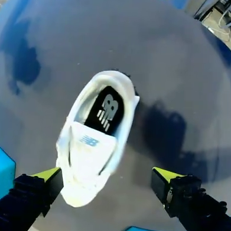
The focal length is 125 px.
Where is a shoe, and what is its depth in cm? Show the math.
Location: (96, 137)
Edges: (63, 126), (123, 150)
Size in pixels = √((123 - 63)² + (150 - 126)²) = 65 px
Actual size ≈ 9.2 cm
Depth = focal length × actual size / size in pixels = 125 × 9.2 / 65 = 17.7 cm
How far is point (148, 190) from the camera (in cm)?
26.2
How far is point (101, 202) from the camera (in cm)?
27.8
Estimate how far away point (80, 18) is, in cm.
24.0
